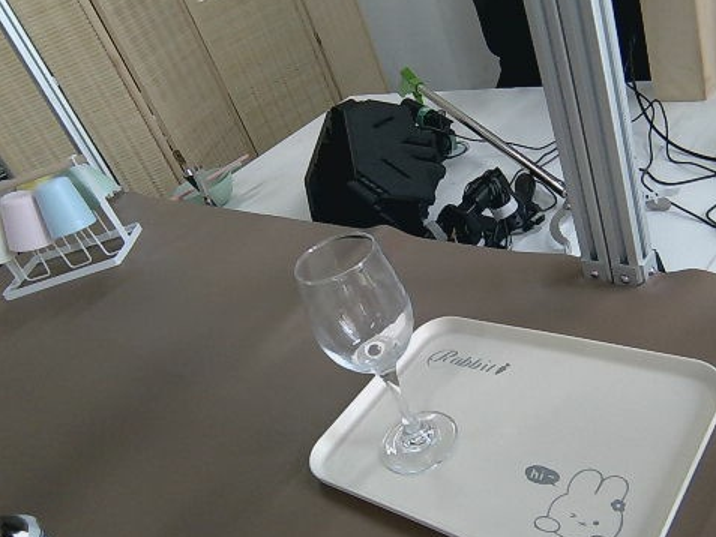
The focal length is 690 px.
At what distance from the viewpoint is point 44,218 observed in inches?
45.95

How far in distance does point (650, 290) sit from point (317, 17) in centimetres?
214.8

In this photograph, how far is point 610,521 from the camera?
18.17 inches

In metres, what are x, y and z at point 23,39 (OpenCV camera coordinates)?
(-0.630, -0.431, 1.379)

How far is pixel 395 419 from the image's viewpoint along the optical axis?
0.631 metres

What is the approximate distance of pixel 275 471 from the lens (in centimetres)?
63.3

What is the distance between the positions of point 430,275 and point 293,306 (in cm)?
17.9

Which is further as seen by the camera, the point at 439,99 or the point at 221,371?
the point at 439,99

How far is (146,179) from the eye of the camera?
2.025 meters

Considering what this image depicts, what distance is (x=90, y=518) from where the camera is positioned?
2.213 ft

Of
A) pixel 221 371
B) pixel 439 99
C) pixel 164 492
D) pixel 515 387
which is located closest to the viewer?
pixel 515 387

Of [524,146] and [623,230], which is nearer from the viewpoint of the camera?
[623,230]

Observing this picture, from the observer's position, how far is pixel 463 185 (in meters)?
1.230

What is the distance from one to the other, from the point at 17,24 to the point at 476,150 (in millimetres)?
894

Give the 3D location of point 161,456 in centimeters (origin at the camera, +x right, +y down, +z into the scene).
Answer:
(-20.0, 19.2, 71.5)

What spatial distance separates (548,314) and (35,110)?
5.493 feet

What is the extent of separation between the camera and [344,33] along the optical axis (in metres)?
2.654

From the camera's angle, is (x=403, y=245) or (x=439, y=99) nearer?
(x=403, y=245)

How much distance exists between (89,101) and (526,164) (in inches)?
50.24

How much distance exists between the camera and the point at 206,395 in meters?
0.779

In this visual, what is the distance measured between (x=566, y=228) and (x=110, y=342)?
0.654 m

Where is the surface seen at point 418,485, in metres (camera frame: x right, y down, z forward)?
(0.049, 0.176, 0.553)

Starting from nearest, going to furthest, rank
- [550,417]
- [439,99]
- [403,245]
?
1. [550,417]
2. [403,245]
3. [439,99]
